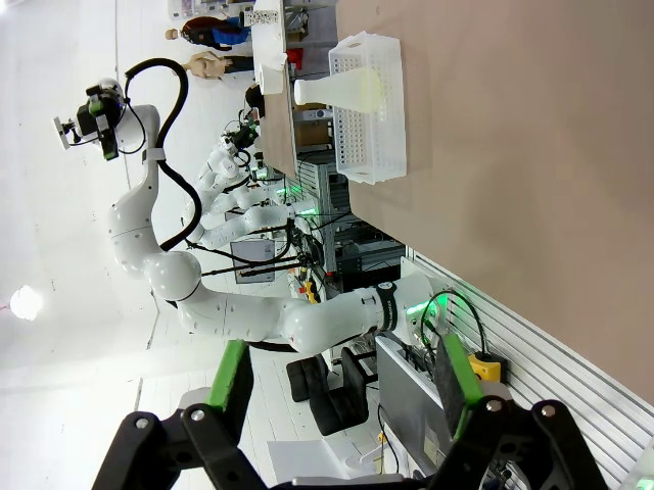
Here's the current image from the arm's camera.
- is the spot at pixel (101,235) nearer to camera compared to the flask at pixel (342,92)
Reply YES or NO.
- NO
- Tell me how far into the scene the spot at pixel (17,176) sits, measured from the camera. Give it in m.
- 2.805 meters or so.
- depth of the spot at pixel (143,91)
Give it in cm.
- Its depth is about 306.6 centimeters.
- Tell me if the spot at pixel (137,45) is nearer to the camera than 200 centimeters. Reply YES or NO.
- NO
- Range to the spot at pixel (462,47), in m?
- Close to 0.458 meters.
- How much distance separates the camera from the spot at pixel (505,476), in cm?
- Looks like 63.9 centimeters.
